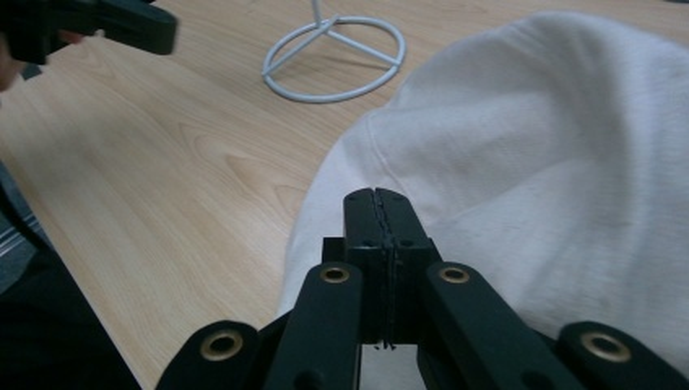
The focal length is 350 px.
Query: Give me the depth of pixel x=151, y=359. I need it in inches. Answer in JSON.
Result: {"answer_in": 7.3}
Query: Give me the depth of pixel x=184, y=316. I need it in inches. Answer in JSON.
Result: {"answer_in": 7.8}
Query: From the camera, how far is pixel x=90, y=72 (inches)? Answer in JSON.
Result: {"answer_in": 15.5}
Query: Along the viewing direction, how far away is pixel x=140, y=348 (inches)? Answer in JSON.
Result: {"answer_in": 7.5}
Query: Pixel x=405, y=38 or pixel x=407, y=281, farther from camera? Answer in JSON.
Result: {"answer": "pixel x=405, y=38"}
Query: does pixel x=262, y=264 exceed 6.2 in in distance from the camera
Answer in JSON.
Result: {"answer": true}
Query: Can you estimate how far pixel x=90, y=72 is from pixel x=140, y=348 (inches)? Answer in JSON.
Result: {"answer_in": 13.7}
